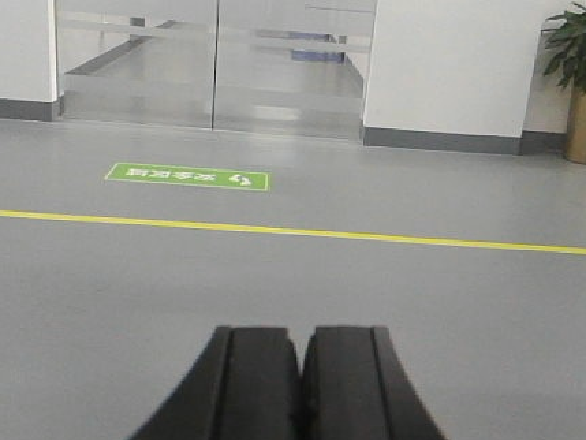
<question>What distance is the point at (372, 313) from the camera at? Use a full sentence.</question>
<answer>The picture puts the point at (372, 313) at a depth of 6.8 feet.</answer>
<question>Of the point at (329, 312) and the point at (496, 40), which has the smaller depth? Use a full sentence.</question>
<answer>Comparing the point at (329, 312) with the point at (496, 40), the nearer to the camera is the point at (329, 312).</answer>
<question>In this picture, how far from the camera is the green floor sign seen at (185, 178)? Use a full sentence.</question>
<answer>The green floor sign seen at (185, 178) lies at roughly 10.2 feet from the camera.</answer>
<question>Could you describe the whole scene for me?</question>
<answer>This is an indoor space with a smooth grey floor, crossed by a yellow line and marked with a green rectangle. At the back are white walls with dark baseboards and a glass entrance, with a potted plant off to the right. Two dark gripper fingers reach in from the bottom.</answer>
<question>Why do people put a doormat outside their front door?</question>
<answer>A doormat lets people wipe dirt and water off their shoes before they come inside.</answer>
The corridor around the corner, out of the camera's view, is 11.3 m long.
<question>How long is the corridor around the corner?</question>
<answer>The corridor around the corner is 11.3 m long.</answer>
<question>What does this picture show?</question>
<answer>It shows a robot gripper's view across a grey indoor floor toward glass doors and white walls.</answer>
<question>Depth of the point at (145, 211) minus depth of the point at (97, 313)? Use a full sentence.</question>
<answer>The difference in camera distance, the point at (145, 211) minus the point at (97, 313), is 2.5 feet.</answer>
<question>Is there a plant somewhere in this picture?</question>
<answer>Yes, part of a leafy green plant shows at the right edge.</answer>
